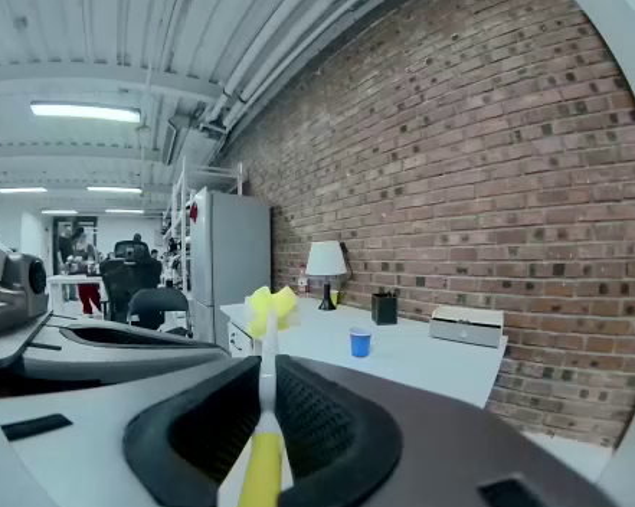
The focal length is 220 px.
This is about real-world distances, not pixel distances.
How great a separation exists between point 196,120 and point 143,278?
2017 mm

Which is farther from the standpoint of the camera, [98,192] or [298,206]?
[98,192]

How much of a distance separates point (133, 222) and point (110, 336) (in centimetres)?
452.0

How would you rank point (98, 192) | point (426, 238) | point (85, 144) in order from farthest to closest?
1. point (98, 192)
2. point (85, 144)
3. point (426, 238)

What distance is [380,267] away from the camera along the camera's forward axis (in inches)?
42.97

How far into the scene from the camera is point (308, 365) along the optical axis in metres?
0.10

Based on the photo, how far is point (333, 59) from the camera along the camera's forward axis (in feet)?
3.96

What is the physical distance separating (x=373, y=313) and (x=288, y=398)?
0.91 metres

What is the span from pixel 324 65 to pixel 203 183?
160.5cm

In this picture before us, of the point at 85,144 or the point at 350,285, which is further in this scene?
the point at 85,144

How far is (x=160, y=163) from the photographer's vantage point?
302.8cm

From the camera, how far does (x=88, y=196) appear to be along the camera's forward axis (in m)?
2.56

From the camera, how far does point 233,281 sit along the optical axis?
1.47 m

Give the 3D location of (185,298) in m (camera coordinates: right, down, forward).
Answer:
(-0.991, 0.356, 1.436)

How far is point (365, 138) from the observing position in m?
1.12

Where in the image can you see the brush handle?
(257, 503)

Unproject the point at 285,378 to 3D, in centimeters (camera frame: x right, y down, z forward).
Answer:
(-1.3, 5.8, 9.3)

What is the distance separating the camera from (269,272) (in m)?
1.69

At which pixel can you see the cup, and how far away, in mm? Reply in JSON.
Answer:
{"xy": [360, 340], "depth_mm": 617}
